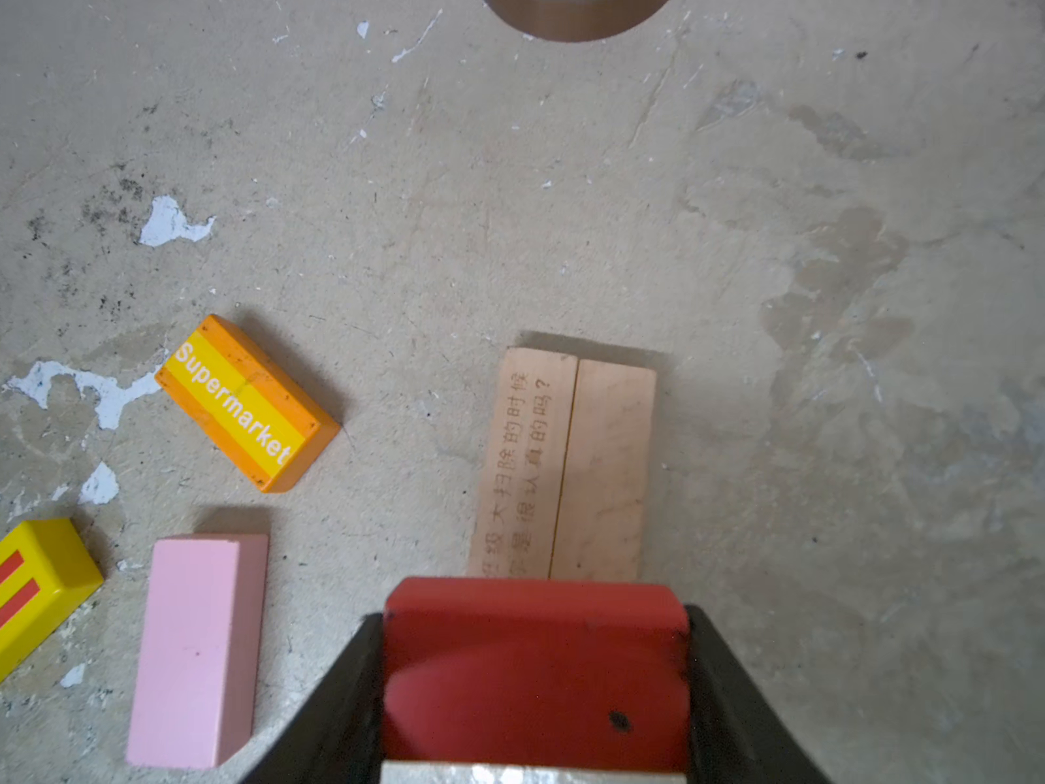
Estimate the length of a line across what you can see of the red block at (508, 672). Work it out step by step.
Real size: about 5.6 cm
Edge pixels: (384, 668), (686, 679)
Size in the image = sqrt((686 - 384)^2 + (679 - 668)^2) = 302 px
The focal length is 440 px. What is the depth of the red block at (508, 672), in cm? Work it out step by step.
Distance from the camera = focal length * real size / size in the image = 440 * 5.6 / 302 = 8.2 cm
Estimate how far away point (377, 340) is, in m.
0.162
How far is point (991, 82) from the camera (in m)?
0.162
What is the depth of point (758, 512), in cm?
14.2
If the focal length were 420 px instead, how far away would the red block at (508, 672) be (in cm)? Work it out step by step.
Distance from the camera = focal length * real size / size in the image = 420 * 5.6 / 302 = 7.8 cm
